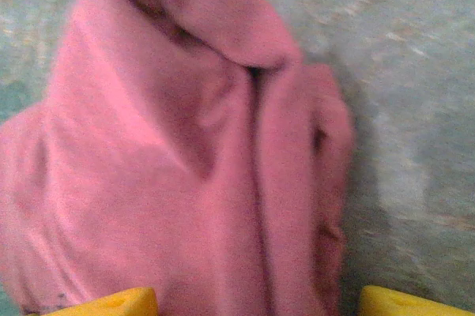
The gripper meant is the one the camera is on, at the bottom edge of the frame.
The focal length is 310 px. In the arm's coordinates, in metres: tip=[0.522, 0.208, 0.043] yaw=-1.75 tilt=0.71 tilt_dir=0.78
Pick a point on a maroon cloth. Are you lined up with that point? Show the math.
Maroon cloth: pixel (178, 163)
Going straight down, the gripper lands at: (257, 300)
Gap right in the picture ≈ -0.026 m
Gap up in the picture ≈ 0.041 m
Picture right, in the arm's axes = (cos(yaw), sin(yaw)) = (cos(-1.75), sin(-1.75)) = (-0.178, -0.984)
Picture up, in the arm's axes = (-sin(yaw), cos(yaw)) = (0.984, -0.178)
Move = gap right × picture right + gap up × picture up = -0.026 × (-0.178, -0.984) + 0.041 × (0.984, -0.178) = (0.045, 0.018) m
Target = tip + move = (0.522, 0.208) + (0.045, 0.018) = (0.567, 0.226) m
Distance to move = √(0.045² + 0.018²) = 0.048 m
Lined up (within 0.02 m)? 0.048 ≥ 0.02, so no
